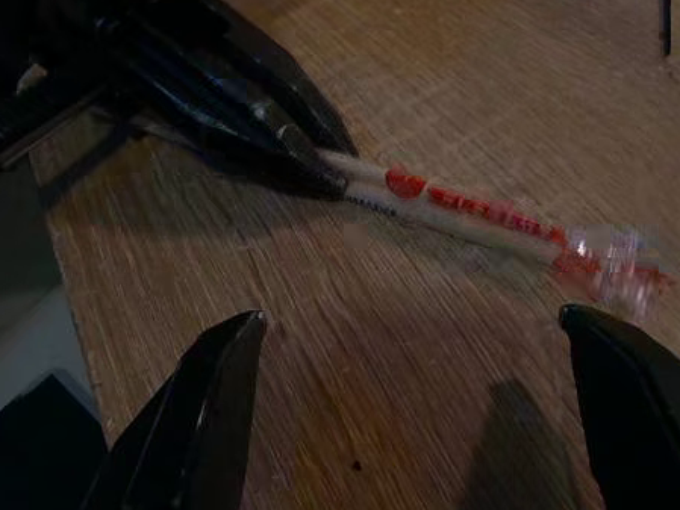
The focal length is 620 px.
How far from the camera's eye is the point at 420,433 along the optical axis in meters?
0.119

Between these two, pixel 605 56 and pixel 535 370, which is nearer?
pixel 535 370

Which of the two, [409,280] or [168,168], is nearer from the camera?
[409,280]

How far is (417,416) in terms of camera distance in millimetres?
121

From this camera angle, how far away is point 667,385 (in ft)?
0.256

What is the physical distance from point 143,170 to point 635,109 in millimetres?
143

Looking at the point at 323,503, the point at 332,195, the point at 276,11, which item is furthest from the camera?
the point at 276,11

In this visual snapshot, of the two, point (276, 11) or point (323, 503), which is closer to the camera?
point (323, 503)

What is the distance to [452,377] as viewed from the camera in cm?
12.4

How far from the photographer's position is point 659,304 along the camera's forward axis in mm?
125

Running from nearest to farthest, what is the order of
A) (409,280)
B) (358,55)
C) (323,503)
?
(323,503), (409,280), (358,55)

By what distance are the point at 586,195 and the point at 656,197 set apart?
0.051 ft

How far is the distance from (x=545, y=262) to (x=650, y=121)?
0.176 ft

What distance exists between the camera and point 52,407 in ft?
3.184

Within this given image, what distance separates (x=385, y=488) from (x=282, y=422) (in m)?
0.025

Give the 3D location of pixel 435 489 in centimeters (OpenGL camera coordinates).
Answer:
(1.7, -4.3, -11.2)

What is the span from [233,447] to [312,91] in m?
0.104

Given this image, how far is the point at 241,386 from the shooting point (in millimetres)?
107

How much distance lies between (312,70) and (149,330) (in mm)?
104

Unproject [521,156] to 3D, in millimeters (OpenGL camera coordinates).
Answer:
(48, 26, -159)

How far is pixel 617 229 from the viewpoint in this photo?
138mm

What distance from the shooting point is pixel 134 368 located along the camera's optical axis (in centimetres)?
14.4

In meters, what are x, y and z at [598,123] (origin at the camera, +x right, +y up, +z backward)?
(0.069, 0.035, -0.160)
